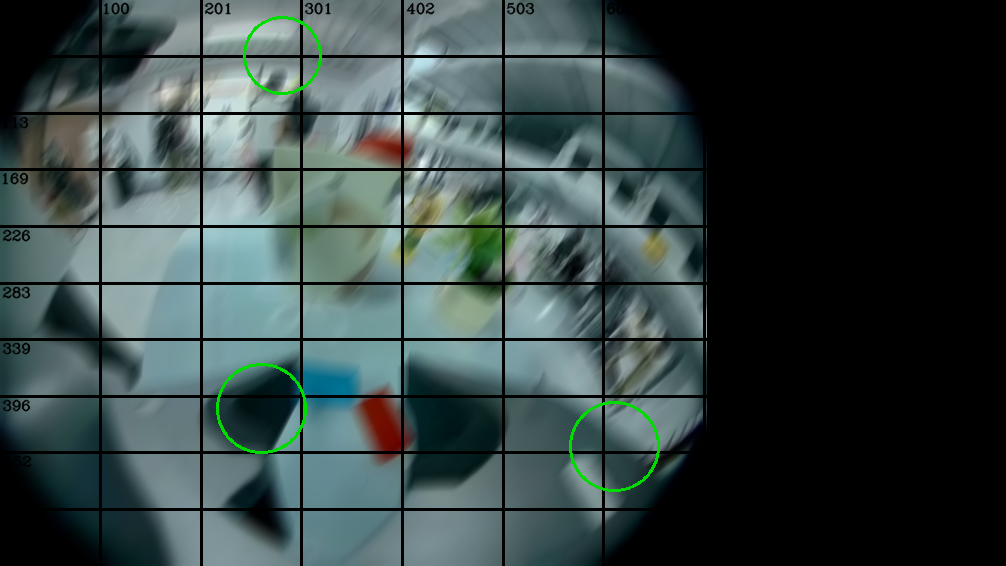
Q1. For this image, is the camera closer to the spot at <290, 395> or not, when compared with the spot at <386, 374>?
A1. Yes

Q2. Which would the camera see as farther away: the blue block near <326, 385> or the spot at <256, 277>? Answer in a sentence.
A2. Of the blue block near <326, 385> and the spot at <256, 277>, the more distant from the viewpoint is the spot at <256, 277>.

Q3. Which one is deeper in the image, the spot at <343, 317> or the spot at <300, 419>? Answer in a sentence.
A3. Of the spot at <300, 419> and the spot at <343, 317>, the one with the larger depth is the spot at <343, 317>.

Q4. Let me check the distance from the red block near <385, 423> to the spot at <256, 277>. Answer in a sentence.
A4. The estimated distance from the spot at <256, 277> to the red block near <385, 423> is 253 mm.

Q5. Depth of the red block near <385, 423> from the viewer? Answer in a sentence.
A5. Measured from the camera, the red block near <385, 423> is 124 mm away.

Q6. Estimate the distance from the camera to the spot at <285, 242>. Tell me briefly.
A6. The depth at the spot at <285, 242> is 194 mm.

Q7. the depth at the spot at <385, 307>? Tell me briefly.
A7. The depth of the spot at <385, 307> is 251 mm.

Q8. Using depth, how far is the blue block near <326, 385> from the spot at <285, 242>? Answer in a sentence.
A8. The 3D distance between the blue block near <326, 385> and the spot at <285, 242> comes to 166 mm.

